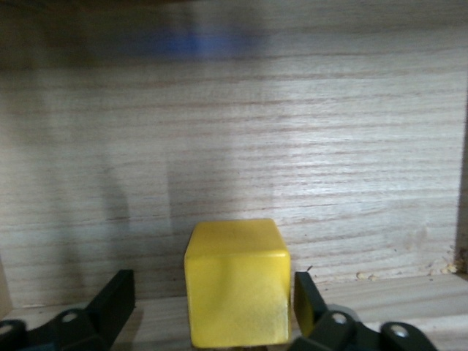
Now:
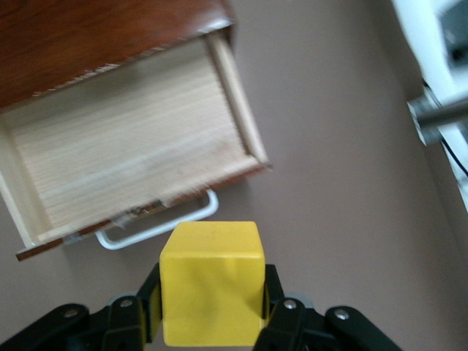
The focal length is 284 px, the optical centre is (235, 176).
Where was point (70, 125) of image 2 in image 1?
[100, 102]
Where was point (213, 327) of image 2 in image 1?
moved
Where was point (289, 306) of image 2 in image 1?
on the gripper
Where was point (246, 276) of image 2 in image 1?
moved
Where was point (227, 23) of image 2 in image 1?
out of view
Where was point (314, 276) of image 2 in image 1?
out of view
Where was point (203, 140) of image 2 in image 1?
[379, 217]
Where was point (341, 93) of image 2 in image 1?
out of view
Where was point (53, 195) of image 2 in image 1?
[28, 244]
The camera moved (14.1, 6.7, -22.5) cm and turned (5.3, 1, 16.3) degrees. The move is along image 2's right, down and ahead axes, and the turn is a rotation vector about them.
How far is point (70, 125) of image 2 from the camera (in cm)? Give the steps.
Same point in image 1: (100, 102)
Lens distortion: small
Corrected for the turn = (100, 102) rotated by (-5.3, -1, -16.3) degrees = (84, 170)
Disparity in y = 170 - 125 = 45 px
Pixels from centre = 170 - 176 = -6 px
Depth = (focal length * move down - pixels from centre * move ahead) / disparity = (284 * 6.7 - (-6) * (-22.5)) / 45 = (1902.8 - 135) / 45 = 1767.8 / 45 = 39.3 cm
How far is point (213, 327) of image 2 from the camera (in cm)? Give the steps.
Same point in image 1: it moved, so can't triangulate
Estimated depth ~ 14.0 cm
